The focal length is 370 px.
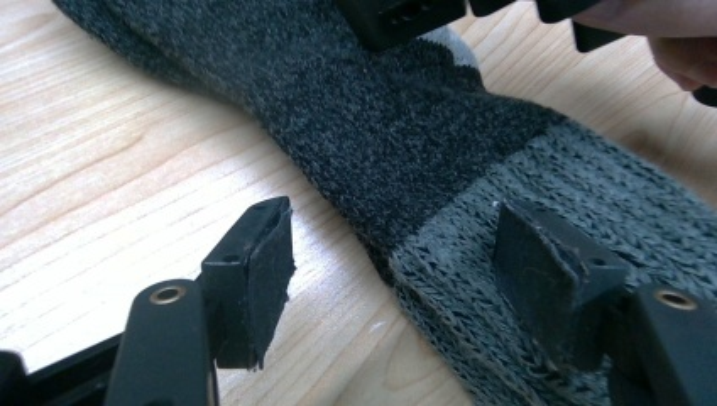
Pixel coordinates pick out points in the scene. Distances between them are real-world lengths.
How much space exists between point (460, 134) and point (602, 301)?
0.361ft

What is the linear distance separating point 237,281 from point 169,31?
153 millimetres

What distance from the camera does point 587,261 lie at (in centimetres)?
6.9

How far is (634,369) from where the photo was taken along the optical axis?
0.205ft

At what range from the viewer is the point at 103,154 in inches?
6.15

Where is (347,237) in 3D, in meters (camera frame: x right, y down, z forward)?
(-0.006, 0.017, 0.186)

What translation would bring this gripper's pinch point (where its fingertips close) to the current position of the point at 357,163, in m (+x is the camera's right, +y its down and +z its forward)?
(-0.010, -0.025, 0.047)

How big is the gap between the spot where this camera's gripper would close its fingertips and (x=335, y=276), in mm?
64

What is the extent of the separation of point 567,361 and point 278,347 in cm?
9.6

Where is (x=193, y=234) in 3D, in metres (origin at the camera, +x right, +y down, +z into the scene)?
(-0.068, 0.013, 0.150)

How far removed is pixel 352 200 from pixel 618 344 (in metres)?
0.103

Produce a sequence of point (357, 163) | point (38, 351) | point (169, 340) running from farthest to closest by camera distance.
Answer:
1. point (357, 163)
2. point (38, 351)
3. point (169, 340)

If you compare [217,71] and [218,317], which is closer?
[218,317]

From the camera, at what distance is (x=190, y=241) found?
5.81 inches

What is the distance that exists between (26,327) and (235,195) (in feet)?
0.288

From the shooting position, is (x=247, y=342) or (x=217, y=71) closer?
(x=247, y=342)

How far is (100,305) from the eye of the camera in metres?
0.117

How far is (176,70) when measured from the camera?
0.183 metres

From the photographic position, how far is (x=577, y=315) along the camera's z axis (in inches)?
2.75

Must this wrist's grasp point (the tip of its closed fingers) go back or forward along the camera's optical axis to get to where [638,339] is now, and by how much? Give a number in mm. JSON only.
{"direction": "back", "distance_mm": 54}

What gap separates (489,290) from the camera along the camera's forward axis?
13.4cm

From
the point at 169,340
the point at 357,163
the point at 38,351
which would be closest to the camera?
the point at 169,340

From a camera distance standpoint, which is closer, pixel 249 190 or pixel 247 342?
pixel 247 342

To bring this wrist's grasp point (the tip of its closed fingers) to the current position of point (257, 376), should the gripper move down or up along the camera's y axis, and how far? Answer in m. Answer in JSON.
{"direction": "down", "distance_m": 0.052}

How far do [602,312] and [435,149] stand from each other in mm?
105

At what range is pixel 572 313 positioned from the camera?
0.230 feet

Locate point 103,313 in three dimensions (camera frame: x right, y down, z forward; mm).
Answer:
(-81, 35, 116)
